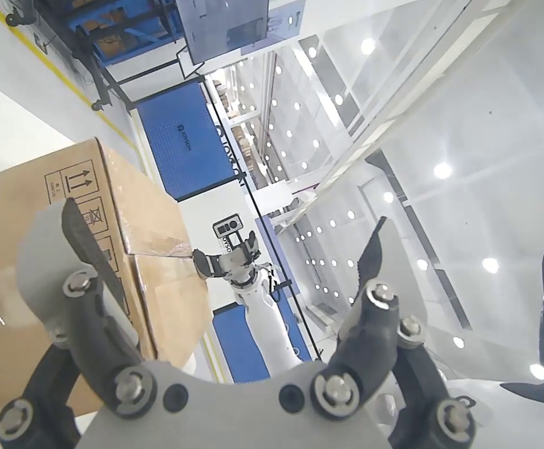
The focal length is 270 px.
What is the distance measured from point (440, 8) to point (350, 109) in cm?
225.1

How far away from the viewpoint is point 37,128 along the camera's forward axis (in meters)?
0.392

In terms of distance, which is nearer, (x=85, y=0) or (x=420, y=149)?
(x=85, y=0)

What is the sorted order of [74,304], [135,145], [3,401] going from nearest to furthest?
[74,304]
[3,401]
[135,145]

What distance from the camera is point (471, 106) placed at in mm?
4061

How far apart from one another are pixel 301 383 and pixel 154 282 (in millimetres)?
236

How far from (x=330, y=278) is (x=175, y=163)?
18.011 feet

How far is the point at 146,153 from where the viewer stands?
333.7 centimetres

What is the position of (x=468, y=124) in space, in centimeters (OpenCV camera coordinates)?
(292.3, -148.2, 418.8)

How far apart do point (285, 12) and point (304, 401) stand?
3716 millimetres

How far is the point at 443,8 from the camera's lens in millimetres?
3364

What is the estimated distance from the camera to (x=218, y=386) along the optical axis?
6.3 cm

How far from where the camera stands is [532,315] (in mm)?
4122

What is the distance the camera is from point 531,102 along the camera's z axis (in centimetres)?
339.2

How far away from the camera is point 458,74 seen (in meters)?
4.038

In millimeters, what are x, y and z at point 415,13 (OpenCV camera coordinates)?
(2015, -2906, 3680)

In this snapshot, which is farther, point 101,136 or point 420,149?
point 420,149

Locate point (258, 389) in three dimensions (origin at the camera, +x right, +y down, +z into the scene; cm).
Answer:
(-0.3, 3.7, 6.3)

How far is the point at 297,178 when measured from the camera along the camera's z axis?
6.744 meters

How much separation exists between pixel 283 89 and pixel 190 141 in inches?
159.54

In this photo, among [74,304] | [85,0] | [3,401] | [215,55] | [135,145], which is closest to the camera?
[74,304]

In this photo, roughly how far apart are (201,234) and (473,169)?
4.183 m
